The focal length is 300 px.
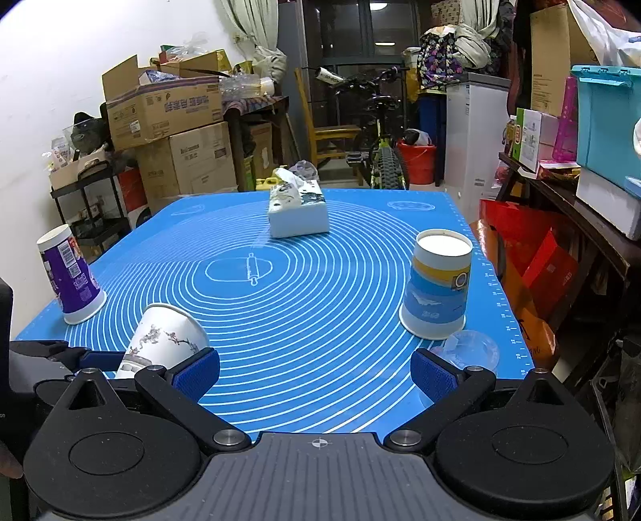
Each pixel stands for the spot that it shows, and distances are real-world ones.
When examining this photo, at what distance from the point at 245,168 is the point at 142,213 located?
0.570 meters

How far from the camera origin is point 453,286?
0.227 meters

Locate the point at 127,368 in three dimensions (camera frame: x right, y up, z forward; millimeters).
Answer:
(-141, -64, 177)

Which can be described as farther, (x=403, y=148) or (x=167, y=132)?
(x=403, y=148)

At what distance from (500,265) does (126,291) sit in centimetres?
69.8

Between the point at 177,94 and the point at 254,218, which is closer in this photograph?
the point at 254,218

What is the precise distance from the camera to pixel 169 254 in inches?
17.21

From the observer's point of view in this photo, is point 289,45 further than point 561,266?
Yes

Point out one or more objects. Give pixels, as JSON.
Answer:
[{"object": "clear plastic cup", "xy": [473, 347]}]

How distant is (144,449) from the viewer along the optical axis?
0.045 m

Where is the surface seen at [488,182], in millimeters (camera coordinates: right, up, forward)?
(813, 483, 1244)

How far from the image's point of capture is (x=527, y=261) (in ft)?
2.789

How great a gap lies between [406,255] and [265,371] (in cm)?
23.7

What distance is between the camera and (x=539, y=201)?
88.3cm

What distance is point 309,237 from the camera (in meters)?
0.441

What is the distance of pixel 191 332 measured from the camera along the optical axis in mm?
213

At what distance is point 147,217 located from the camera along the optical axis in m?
1.171

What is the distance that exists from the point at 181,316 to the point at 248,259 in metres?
0.197
